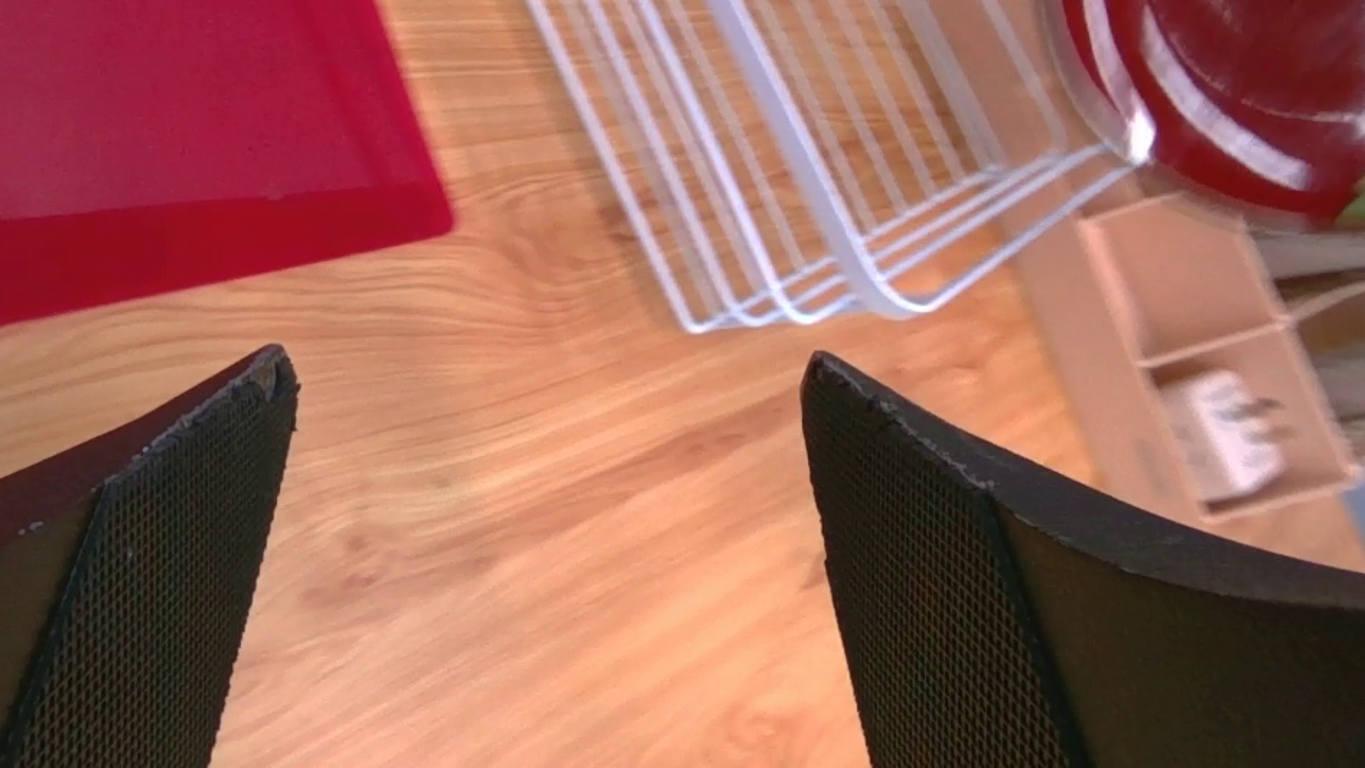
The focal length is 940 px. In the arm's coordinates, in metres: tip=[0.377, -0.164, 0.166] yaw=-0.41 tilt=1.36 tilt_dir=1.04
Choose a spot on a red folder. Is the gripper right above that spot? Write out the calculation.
Red folder: pixel (12, 94)
Going straight down, the gripper lands at: (277, 522)
Gap right in the picture: about -0.095 m
Gap up in the picture: about 0.109 m
Picture right, in the arm's axes = (cos(yaw), sin(yaw)) = (cos(-0.41), sin(-0.41)) = (0.917, -0.399)
Picture up, in the arm's axes = (-sin(yaw), cos(yaw)) = (0.399, 0.917)
Move = gap right * picture right + gap up * picture up = -0.095 * (0.917, -0.399) + 0.109 * (0.399, 0.917) = (-0.044, 0.138) m
Goal = tip + move = (0.377, -0.164) + (-0.044, 0.138) = (0.333, -0.026) m
Distance to move = sqrt((-0.044)^2 + 0.138^2) = 0.145 m
Lined up (within 0.02 m)? 0.145 >= 0.02, so no
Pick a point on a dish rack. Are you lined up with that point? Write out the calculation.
Dish rack: pixel (782, 12)
Going straight down, the gripper lands at: (277, 522)
Gap right in the picture: about 0.222 m
Gap up in the picture: about 0.281 m
Picture right, in the arm's axes = (cos(yaw), sin(yaw)) = (cos(-0.41), sin(-0.41)) = (0.917, -0.399)
Picture up, in the arm's axes = (-sin(yaw), cos(yaw)) = (0.399, 0.917)
Move = gap right * picture right + gap up * picture up = 0.222 * (0.917, -0.399) + 0.281 * (0.399, 0.917) = (0.316, 0.169) m
Goal = tip + move = (0.377, -0.164) + (0.316, 0.169) = (0.693, 0.005) m
Distance to move = sqrt(0.316^2 + 0.169^2) = 0.358 m
Lined up (within 0.02 m)? 0.358 >= 0.02, so no
